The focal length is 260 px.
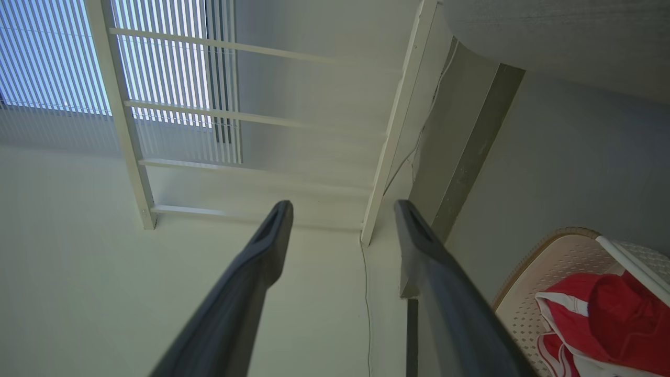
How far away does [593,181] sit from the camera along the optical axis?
16.33 inches

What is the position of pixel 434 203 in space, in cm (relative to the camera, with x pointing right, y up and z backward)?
(32.4, -5.0, -82.4)

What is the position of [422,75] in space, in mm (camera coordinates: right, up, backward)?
(307, 389, -874)

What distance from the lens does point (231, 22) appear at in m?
0.702

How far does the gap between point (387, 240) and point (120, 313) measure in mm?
1025

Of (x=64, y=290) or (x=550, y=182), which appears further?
(x=64, y=290)

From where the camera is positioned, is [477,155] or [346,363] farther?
[346,363]

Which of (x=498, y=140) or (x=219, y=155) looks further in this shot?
(x=219, y=155)

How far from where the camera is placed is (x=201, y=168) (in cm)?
90.0

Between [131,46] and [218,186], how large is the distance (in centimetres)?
52.3

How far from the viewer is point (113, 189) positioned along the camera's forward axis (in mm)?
1001

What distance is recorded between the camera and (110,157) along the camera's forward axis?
1.029 meters

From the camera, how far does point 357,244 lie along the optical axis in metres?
1.036

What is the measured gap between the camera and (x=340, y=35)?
2.793 feet

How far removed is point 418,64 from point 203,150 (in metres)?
0.833

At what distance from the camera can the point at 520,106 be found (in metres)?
0.588

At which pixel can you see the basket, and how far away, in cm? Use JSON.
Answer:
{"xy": [529, 292], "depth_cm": 40.0}

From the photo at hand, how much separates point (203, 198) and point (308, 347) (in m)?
0.693
